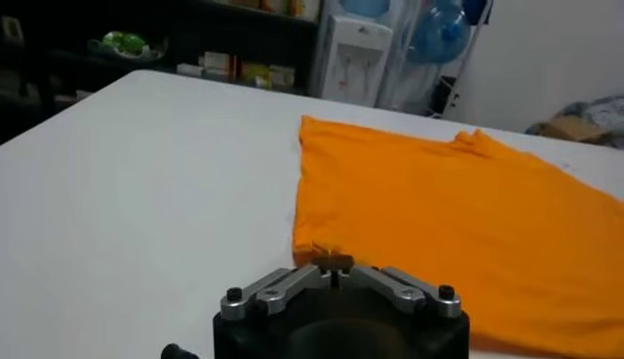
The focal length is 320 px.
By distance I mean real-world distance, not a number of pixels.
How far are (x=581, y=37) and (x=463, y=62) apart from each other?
0.956 m

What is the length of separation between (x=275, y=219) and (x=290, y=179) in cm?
8.7

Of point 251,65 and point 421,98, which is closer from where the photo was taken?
point 251,65

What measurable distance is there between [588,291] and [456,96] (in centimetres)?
203.1

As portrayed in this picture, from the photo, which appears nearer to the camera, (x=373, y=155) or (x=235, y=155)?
(x=235, y=155)

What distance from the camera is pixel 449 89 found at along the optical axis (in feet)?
6.153

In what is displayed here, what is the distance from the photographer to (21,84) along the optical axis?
1814 millimetres

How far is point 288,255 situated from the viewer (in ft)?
1.026

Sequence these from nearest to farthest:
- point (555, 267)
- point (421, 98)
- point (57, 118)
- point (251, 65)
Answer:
point (555, 267) < point (57, 118) < point (251, 65) < point (421, 98)

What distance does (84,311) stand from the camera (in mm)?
230

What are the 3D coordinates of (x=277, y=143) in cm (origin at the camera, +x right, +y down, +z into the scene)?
(-5.9, -6.0, 50.4)

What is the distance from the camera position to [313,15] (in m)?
1.598

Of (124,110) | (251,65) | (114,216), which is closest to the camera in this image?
(114,216)

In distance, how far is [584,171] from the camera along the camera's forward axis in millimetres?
643

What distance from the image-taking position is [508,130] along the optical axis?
228.2 centimetres

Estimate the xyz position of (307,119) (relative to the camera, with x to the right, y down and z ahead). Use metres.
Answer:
(-0.014, -0.116, 0.593)

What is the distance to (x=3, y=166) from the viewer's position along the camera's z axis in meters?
0.347

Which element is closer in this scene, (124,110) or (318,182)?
(318,182)

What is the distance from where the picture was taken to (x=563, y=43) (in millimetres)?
1978

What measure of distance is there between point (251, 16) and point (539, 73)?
1866 mm

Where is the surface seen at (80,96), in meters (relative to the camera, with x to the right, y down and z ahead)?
(-1.333, -0.489, 1.801)

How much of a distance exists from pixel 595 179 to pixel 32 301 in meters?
0.851

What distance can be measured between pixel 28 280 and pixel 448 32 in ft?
5.578
